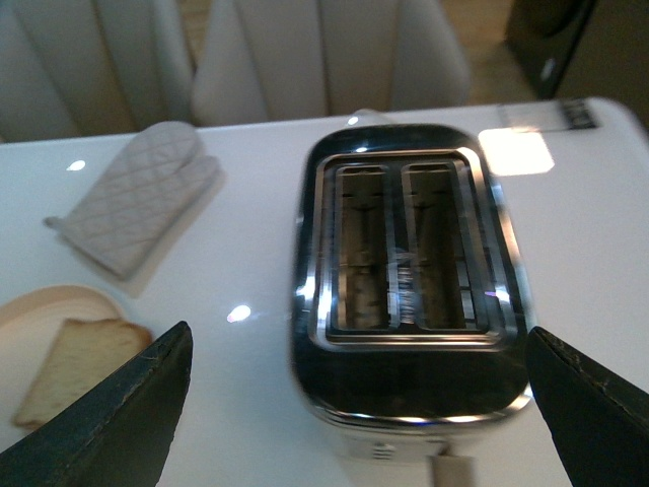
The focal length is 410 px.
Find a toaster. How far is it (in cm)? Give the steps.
Location: (411, 317)
Edge pixels: (292, 293), (526, 293)
Span in the image = 526 - 292 = 234 px
Physical span: about 14.9 cm
Depth = focal length * physical span / span in the image = 410 * 14.9 / 234 = 26.1 cm
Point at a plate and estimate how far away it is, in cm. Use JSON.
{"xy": [32, 319], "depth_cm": 47.4}
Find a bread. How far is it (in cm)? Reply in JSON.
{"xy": [88, 350], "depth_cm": 41.1}
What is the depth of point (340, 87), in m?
0.794
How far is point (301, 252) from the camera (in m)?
0.287
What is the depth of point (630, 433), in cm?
7.0
